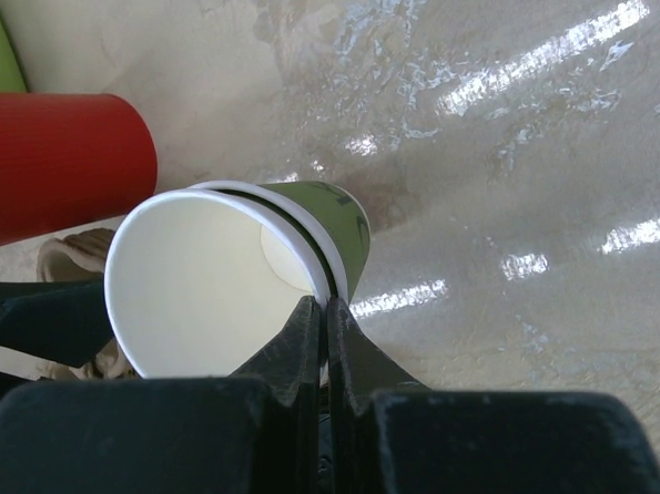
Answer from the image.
true distance the ribbed red cup at (56,163) to the surface at (290,3): 19.0 cm
dist the surface at (496,284) to the surface at (621,274): 6.6 cm
distant one of the ribbed red cup at (56,163), the surface at (621,274): the ribbed red cup at (56,163)
